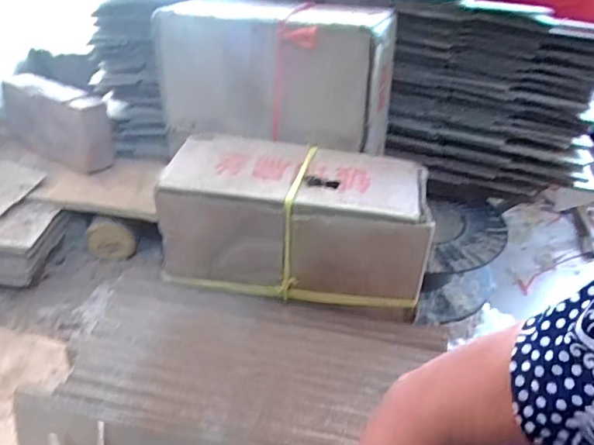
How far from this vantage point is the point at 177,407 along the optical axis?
0.456 meters

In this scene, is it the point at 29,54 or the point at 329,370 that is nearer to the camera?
the point at 329,370

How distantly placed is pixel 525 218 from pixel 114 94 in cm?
110.6

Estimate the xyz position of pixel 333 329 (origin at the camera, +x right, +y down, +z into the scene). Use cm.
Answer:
(3.9, 11.3, 53.1)

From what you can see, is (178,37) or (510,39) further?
(510,39)

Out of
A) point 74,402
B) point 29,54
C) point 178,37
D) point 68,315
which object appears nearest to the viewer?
point 74,402

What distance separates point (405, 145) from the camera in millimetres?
732

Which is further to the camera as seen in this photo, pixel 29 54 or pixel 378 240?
pixel 29 54

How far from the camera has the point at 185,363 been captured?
484 millimetres

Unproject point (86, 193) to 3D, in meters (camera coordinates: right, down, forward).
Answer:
(-0.334, -0.046, 0.795)

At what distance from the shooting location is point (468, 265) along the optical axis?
0.694m

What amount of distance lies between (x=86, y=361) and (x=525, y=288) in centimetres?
103.5

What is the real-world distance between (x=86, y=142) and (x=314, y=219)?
0.550m

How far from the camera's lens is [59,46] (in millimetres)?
1051

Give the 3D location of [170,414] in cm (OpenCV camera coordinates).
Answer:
(-11.4, 17.3, 45.2)

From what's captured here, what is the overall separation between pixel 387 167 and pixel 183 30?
0.320 m

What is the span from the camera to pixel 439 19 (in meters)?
0.749

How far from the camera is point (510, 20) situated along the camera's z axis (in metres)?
0.762

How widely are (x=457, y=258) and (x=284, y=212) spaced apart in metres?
0.331

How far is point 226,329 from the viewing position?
0.523 meters

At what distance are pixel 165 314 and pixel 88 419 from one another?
126mm

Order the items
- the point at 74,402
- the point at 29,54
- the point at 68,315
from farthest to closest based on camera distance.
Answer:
1. the point at 29,54
2. the point at 68,315
3. the point at 74,402

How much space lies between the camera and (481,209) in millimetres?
813
